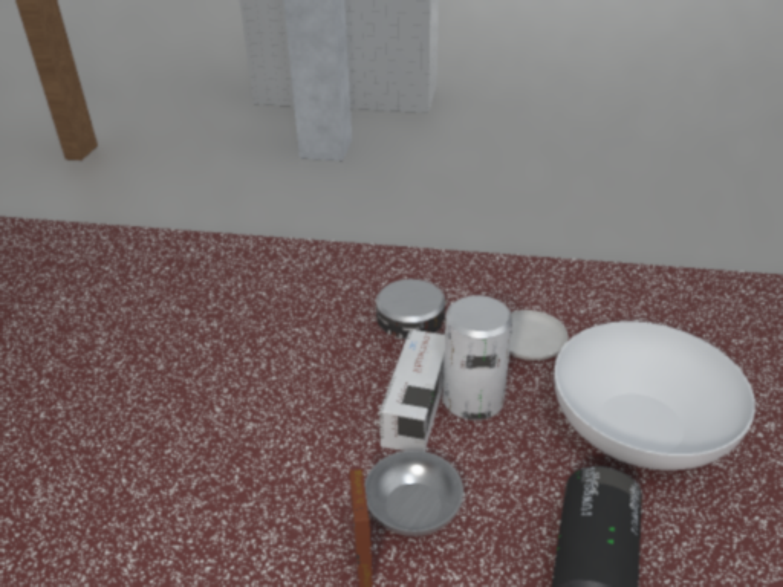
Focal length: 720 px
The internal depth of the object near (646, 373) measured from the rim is 5.9 centimeters.
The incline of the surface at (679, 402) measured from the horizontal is 27 deg.
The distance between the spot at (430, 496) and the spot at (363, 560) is 11.7 centimeters.
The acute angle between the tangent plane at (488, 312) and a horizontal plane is 0 deg.
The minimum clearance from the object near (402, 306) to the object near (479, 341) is 8.1 centimeters.
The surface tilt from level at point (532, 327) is 2 deg.
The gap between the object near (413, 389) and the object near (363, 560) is 10.5 centimeters.
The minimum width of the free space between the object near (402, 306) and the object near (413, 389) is 3.9 centimeters.
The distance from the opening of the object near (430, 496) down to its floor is 2.3 centimeters.
